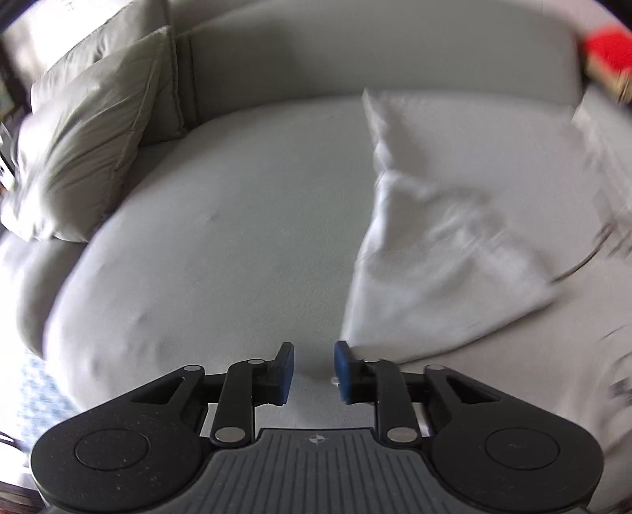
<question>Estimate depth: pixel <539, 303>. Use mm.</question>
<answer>161 millimeters.</answer>
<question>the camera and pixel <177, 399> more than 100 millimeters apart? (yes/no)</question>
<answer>No.</answer>
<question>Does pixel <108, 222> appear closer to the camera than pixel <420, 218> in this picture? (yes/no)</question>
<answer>No.</answer>
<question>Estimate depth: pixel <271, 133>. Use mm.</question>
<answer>414 millimeters.</answer>
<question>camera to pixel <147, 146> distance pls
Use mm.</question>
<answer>566 millimeters.</answer>
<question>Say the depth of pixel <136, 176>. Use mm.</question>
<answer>466 millimeters.</answer>
